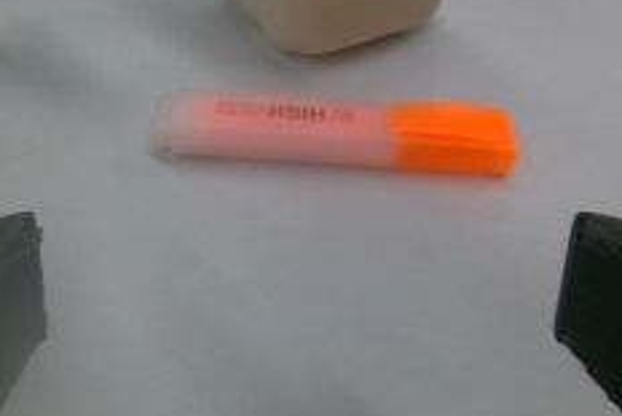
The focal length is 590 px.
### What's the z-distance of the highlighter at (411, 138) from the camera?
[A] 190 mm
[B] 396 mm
[A] 190 mm

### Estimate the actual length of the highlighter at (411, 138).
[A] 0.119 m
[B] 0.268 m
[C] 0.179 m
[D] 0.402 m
[A] 0.119 m

